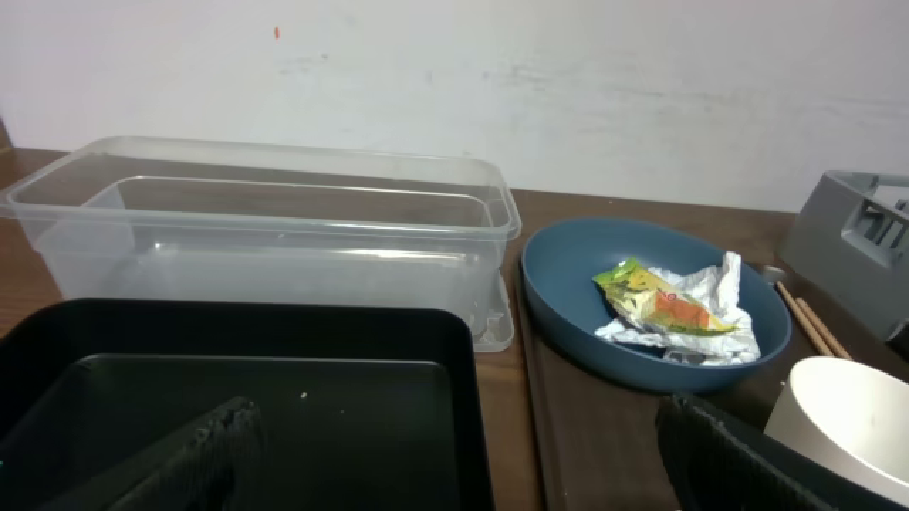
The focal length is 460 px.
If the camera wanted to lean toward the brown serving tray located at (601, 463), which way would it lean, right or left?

right

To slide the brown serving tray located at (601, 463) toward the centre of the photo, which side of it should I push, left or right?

right

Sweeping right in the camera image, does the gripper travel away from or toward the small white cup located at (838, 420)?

toward

